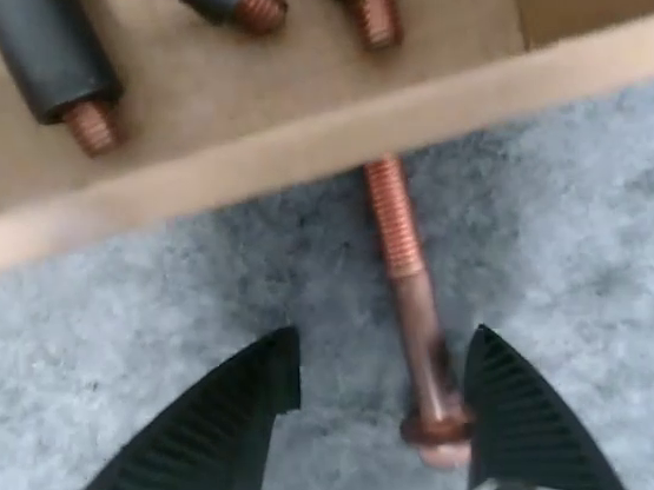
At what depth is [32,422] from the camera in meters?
0.129

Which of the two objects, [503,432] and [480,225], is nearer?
[503,432]

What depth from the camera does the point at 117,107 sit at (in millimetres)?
118

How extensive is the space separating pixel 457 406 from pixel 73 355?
0.299 ft

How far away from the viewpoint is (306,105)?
0.120 m

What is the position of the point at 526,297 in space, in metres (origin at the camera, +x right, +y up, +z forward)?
(0.049, -0.013, 0.131)

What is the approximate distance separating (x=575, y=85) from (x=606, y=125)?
0.266 feet

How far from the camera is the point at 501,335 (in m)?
0.132

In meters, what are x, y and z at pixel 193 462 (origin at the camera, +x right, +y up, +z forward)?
(-0.022, -0.035, 0.087)

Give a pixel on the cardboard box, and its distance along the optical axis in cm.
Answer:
[310, 149], 5.5 cm

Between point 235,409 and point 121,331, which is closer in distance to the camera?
point 235,409

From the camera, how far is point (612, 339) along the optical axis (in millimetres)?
134

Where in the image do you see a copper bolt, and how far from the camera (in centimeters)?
(408, 276), 12.0 centimeters

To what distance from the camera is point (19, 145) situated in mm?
118

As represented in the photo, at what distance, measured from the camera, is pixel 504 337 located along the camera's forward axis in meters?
0.132

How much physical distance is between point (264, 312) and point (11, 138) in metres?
0.068

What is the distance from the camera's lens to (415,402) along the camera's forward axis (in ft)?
0.434

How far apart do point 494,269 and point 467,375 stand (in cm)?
2.9
